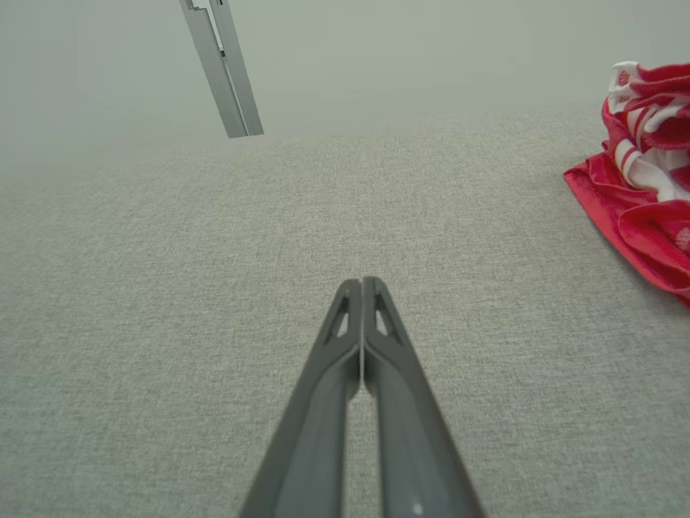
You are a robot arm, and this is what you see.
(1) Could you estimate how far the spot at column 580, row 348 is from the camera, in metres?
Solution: 0.163 m
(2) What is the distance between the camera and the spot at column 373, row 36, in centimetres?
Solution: 62.6 cm
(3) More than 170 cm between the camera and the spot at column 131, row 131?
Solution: nope
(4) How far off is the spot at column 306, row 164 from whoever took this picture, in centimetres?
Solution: 32.0 cm
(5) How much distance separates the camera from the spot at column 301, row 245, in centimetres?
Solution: 23.4 cm
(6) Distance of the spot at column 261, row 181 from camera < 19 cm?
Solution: nope
